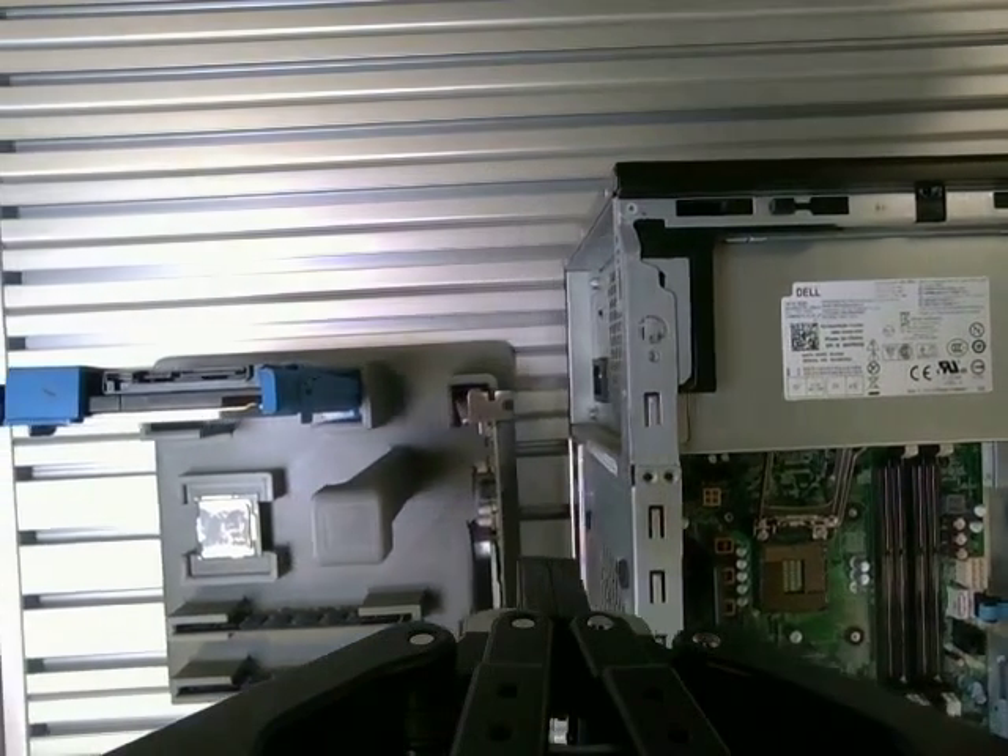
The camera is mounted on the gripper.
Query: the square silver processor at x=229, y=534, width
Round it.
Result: The true width of the square silver processor at x=229, y=534 is 4cm.
